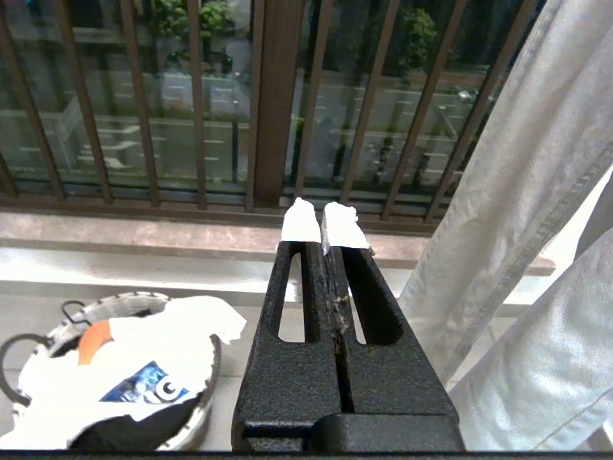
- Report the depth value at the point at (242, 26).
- Somewhere near 85.1 centimetres.
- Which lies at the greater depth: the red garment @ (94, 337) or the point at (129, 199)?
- I'd go with the point at (129, 199).
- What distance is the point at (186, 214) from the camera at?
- The depth is 114.6 centimetres.
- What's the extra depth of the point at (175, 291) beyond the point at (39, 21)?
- Close to 44.1 centimetres.
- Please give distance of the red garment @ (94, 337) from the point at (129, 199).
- About 44.3 centimetres.
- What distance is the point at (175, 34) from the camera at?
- Roughly 85.8 centimetres from the viewpoint.
